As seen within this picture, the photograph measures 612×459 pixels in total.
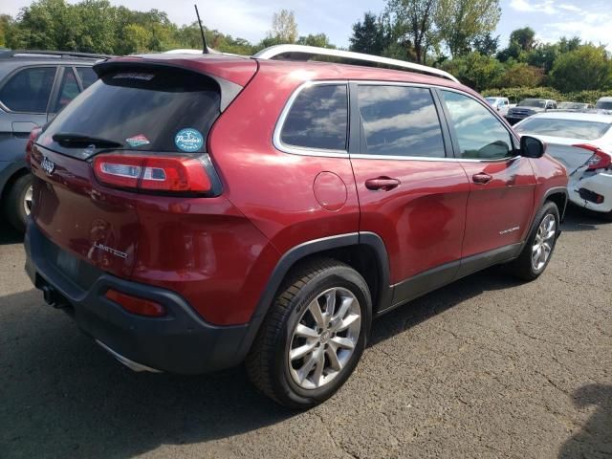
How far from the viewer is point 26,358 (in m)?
2.93

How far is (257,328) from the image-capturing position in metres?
2.29

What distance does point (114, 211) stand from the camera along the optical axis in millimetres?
2094

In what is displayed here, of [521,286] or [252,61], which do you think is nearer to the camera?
[252,61]

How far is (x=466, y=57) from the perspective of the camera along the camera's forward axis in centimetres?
5131

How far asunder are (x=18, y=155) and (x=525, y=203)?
15.3 ft

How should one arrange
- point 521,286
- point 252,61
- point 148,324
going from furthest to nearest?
point 521,286
point 252,61
point 148,324

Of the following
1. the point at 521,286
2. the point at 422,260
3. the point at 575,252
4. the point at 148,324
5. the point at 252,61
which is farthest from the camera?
the point at 575,252

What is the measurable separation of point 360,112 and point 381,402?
1634 mm

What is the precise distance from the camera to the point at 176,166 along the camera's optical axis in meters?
2.01

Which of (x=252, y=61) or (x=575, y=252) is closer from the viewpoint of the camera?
(x=252, y=61)

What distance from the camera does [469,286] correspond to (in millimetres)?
4523

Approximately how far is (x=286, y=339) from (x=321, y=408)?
0.56 metres

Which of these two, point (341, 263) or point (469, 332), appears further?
point (469, 332)

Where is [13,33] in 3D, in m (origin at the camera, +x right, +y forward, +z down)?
(-27.76, 46.69, -18.58)

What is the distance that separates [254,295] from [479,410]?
1.46 meters

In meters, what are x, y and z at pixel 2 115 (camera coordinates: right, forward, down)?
(-2.90, 4.69, -1.09)

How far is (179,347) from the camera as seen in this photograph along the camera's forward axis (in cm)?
211

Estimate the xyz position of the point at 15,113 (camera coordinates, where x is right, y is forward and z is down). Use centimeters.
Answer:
(-283, 479, -113)

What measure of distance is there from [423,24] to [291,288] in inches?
2223

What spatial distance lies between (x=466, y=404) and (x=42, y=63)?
515 centimetres

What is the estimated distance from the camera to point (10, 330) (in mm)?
3234

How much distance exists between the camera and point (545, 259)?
4.80 meters
